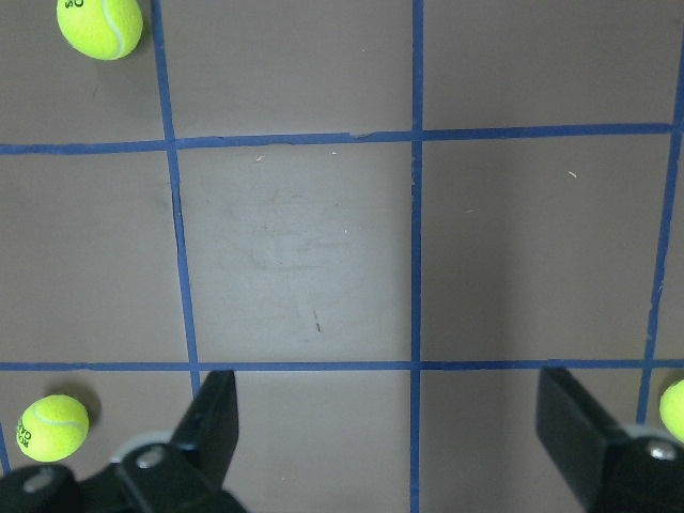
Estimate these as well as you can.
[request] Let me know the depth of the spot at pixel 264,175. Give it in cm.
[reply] Depth: 49 cm.
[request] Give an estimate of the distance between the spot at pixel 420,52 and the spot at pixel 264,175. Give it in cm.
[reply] Approximately 19 cm.
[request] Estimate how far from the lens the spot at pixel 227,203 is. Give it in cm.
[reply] I'd estimate 50 cm.
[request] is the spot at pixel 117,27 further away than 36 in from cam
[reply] No.
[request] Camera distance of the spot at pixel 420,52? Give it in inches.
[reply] About 18 in from the camera.
